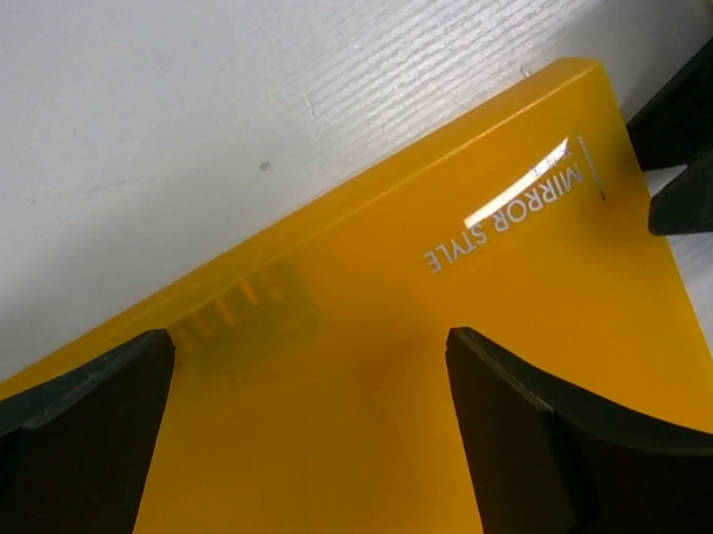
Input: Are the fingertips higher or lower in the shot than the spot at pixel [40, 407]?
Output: Higher
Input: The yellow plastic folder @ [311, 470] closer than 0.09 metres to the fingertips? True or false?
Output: True
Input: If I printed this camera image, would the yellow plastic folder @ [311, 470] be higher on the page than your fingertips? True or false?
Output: False
